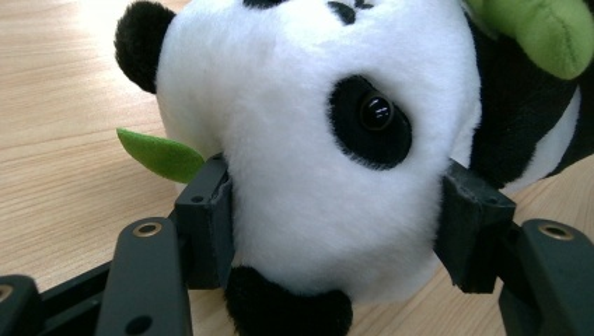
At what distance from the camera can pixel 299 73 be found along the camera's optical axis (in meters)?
0.07

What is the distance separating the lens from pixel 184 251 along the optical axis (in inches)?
2.68

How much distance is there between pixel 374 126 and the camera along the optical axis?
0.07 meters

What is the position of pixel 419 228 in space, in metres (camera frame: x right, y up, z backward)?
(0.032, -0.016, -0.079)

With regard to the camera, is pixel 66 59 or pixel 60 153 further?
pixel 66 59

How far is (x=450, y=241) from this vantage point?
76 millimetres

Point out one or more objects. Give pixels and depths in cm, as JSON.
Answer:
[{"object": "plush panda", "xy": [315, 140], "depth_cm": 7.2}]

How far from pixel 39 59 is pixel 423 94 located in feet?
0.72

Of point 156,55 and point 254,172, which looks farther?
point 156,55

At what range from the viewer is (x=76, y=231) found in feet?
0.42

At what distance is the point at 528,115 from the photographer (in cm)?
10.0

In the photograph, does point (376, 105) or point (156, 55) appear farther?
point (156, 55)

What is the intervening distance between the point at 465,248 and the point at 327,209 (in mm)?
33

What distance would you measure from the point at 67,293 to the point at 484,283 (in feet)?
0.30

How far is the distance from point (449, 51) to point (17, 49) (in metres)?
0.24

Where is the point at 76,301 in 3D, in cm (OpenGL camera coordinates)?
(-4.5, -2.7, -6.2)

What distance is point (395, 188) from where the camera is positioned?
0.247 ft

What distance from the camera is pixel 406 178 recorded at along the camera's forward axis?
7.6 cm
